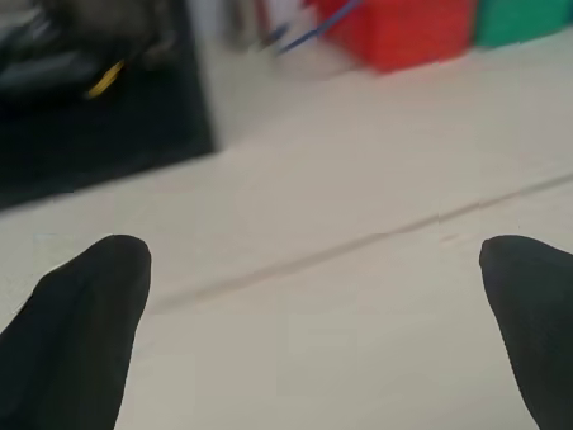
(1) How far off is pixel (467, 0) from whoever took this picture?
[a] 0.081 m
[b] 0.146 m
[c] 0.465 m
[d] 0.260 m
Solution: c
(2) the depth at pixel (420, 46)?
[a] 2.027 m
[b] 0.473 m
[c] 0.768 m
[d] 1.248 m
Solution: b
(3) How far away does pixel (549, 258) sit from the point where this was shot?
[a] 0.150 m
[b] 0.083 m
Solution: b
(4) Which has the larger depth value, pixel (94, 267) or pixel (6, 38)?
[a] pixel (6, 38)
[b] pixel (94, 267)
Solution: a
